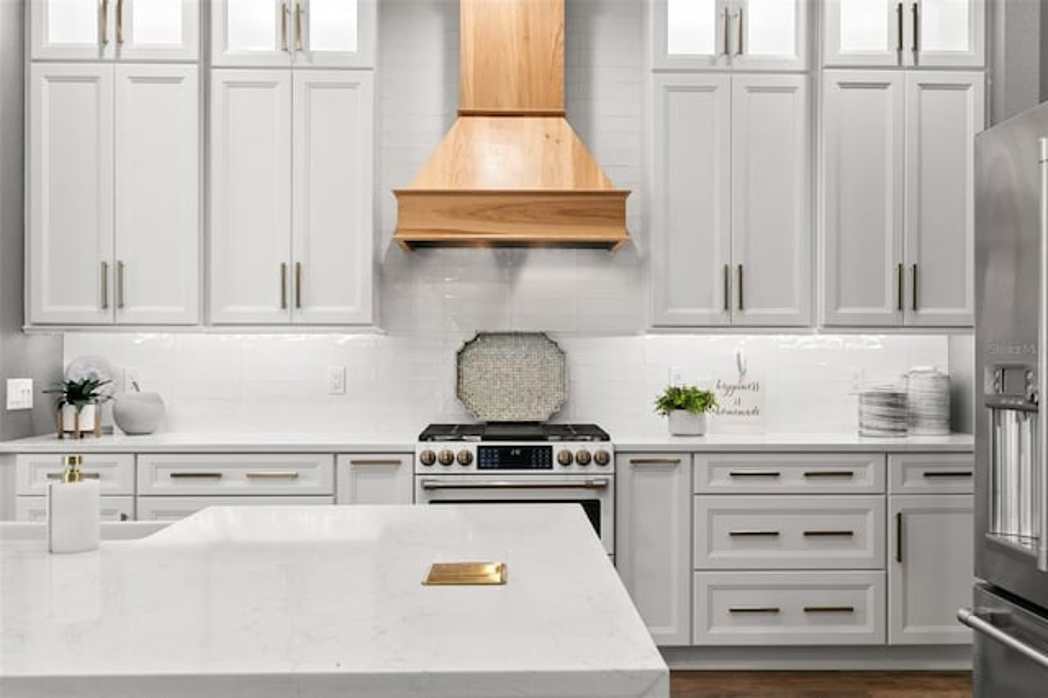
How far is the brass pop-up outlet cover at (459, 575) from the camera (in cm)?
145.5
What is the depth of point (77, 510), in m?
1.582
